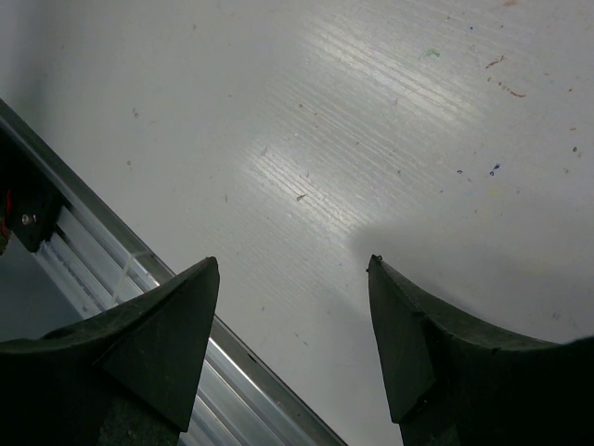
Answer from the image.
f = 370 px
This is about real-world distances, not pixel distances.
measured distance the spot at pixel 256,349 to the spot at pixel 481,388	21 cm
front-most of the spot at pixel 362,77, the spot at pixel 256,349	The spot at pixel 362,77
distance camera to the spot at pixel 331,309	22 cm
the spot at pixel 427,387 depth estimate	8 cm
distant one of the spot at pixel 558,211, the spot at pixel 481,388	The spot at pixel 558,211
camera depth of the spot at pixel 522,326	18 cm
